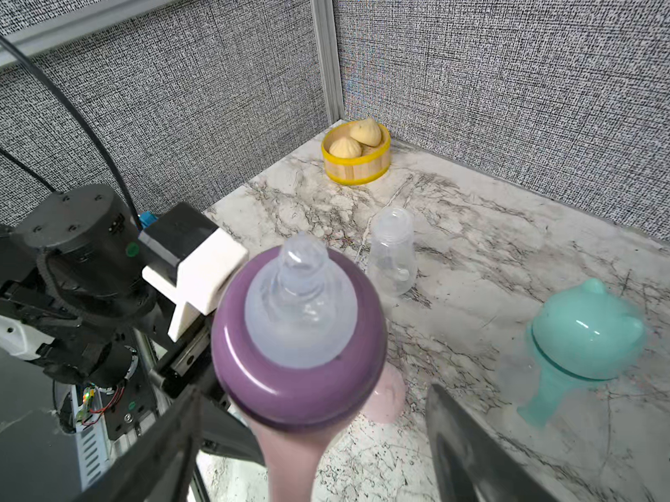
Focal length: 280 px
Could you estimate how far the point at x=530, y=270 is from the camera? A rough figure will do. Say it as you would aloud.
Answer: forty-eight centimetres
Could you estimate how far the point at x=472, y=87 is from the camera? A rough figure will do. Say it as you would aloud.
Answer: fifty-eight centimetres
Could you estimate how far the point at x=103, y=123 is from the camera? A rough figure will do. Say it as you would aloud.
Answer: fifty-four centimetres
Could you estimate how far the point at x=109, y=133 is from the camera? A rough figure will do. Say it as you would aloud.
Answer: fifty-five centimetres
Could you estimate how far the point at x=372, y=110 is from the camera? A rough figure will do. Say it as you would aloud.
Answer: eighty-two centimetres
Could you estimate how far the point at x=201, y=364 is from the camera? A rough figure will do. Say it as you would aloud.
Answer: eighteen centimetres
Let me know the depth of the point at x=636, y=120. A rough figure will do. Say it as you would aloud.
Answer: forty-three centimetres
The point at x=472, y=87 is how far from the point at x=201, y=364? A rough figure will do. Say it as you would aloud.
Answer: sixty-six centimetres
